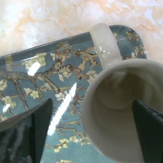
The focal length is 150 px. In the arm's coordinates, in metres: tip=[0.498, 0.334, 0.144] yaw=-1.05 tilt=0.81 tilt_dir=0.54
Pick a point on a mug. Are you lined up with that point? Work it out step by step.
Mug: pixel (115, 98)
Where the gripper would land if lowered vertically: (92, 102)
Gap right in the image ≈ 0.036 m
Gap up in the image ≈ -0.014 m, ignoring height (the point only appears above the landing spot because of the viewpoint)
Image right, in the arm's axes = (cos(yaw), sin(yaw)) = (cos(-1.05), sin(-1.05)) = (0.498, -0.867)
Image up, in the arm's axes = (-sin(yaw), cos(yaw)) = (0.867, 0.498)
Move = gap right × image right + gap up × image up = 0.036 × (0.498, -0.867) + (-0.014) × (0.867, 0.498) = (0.006, -0.038) m
New position = tip + move = (0.498, 0.334) + (0.006, -0.038) = (0.504, 0.296) m
Length of the move = √(0.006² + (-0.038)²) = 0.038 m
Lined up (within 0.02 m)? 0.038 ≥ 0.02, so no
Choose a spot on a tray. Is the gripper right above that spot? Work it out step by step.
Tray: pixel (3, 88)
Where the gripper would land if lowered vertically: (92, 102)
Gap right in the image ≈ -0.166 m
Gap up in the image ≈ 0.002 m
Image right, in the arm's axes = (cos(yaw), sin(yaw)) = (cos(-1.05), sin(-1.05)) = (0.498, -0.867)
Image up, in the arm's axes = (-sin(yaw), cos(yaw)) = (0.867, 0.498)
Move = gap right × image right + gap up × image up = -0.166 × (0.498, -0.867) + 0.002 × (0.867, 0.498) = (-0.081, 0.145) m
New position = tip + move = (0.498, 0.334) + (-0.081, 0.145) = (0.417, 0.479) m
Length of the move = √((-0.081)² + 0.145²) = 0.166 m
Lined up (within 0.02 m)? 0.166 ≥ 0.02, so no
